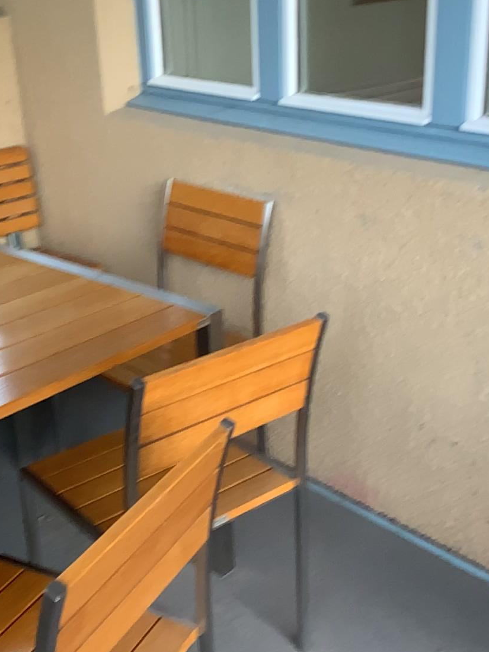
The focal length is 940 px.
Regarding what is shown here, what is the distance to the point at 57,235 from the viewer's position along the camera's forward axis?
355cm

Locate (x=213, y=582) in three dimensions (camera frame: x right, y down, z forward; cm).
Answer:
(-8, 66, 244)

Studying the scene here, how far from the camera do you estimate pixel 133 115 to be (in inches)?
118

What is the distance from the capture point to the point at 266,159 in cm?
261

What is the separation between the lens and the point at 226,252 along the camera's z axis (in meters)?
2.72

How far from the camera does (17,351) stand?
200 centimetres

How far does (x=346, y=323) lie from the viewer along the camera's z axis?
8.31 ft

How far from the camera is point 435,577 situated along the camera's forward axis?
242 cm

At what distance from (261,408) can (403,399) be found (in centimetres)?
77

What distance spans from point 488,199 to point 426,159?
23cm

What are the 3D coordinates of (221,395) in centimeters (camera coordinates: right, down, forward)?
(-4, 12, 169)

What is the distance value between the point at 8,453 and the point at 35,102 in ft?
4.23

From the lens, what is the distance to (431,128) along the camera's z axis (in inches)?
92.0

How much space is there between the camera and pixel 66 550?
2.21 m

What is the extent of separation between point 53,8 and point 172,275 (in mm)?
1017

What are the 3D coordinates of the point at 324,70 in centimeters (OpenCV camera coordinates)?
(36, -114, 420)
